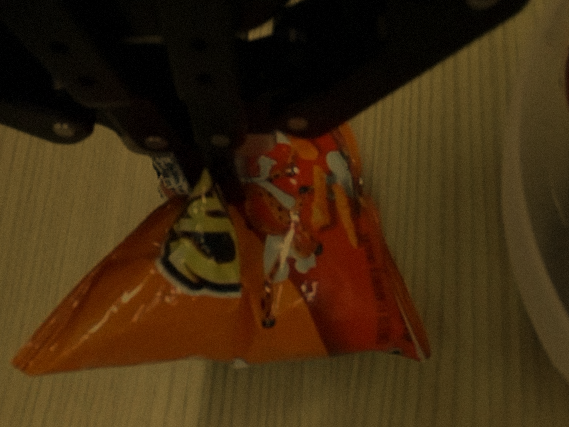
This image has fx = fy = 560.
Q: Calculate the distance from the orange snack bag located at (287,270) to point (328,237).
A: 0.6 inches
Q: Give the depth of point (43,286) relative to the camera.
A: 9.2 inches
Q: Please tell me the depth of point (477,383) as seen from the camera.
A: 7.7 inches
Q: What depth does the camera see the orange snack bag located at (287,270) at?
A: 6.1 inches
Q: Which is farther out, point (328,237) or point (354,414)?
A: Point (354,414)
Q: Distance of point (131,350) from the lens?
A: 5.7 inches
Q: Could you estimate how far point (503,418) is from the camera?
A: 7.5 inches
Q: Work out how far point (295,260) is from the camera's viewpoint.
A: 6.1 inches
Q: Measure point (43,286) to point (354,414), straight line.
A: 5.3 inches
